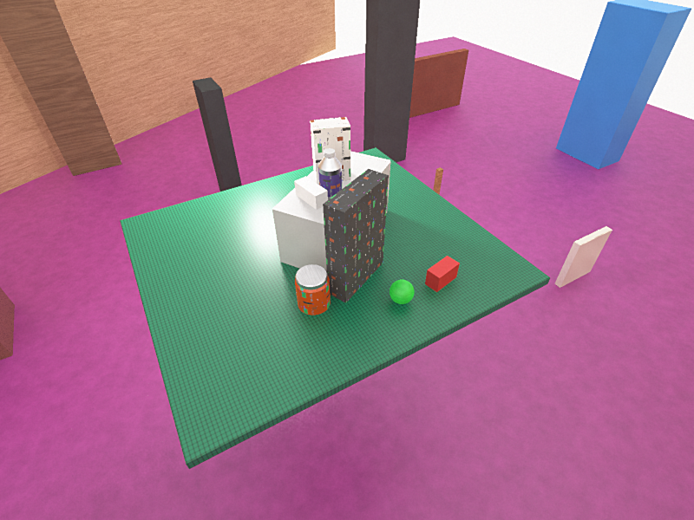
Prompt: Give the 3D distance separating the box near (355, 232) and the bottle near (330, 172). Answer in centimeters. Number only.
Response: 19.4

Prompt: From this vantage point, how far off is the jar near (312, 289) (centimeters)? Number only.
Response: 104.9

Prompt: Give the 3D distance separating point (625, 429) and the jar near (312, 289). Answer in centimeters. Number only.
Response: 165.2

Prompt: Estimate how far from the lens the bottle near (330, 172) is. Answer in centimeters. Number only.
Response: 110.5

